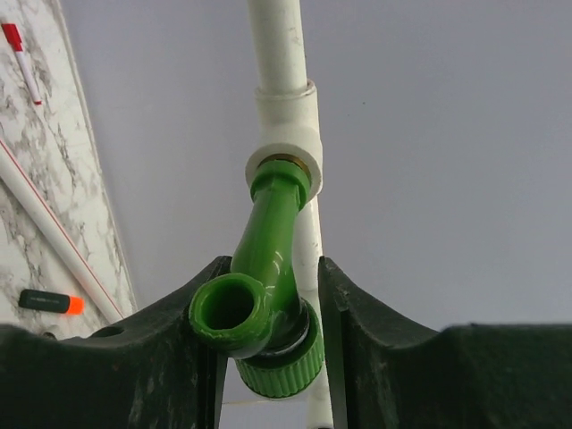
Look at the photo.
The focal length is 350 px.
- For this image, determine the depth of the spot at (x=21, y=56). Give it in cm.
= 48.6
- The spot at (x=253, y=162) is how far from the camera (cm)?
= 16.8
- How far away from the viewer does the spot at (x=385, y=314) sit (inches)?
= 3.2
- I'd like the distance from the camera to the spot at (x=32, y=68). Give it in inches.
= 20.0
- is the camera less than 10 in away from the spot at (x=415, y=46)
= no
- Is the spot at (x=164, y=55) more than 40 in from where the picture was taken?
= no
